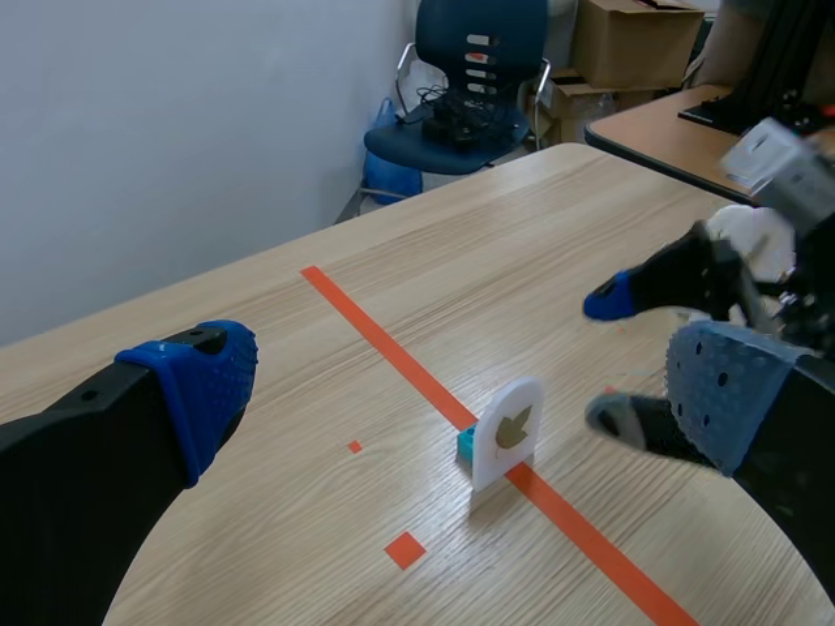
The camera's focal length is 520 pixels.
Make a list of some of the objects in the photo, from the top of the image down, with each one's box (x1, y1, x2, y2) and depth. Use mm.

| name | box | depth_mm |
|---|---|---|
| cardboard box | [573, 0, 705, 89] | 2242 |
| blue chair | [364, 0, 551, 175] | 1699 |
| black monitor stand | [678, 0, 831, 134] | 890 |
| cardboard box | [527, 74, 656, 146] | 2449 |
| black cable bundle | [398, 85, 513, 151] | 1667 |
| blue plastic bag | [364, 98, 423, 205] | 2141 |
| white rounded plastic sign | [472, 377, 544, 492] | 347 |

